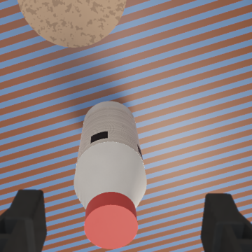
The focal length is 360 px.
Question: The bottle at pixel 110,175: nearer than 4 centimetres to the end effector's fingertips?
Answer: No.

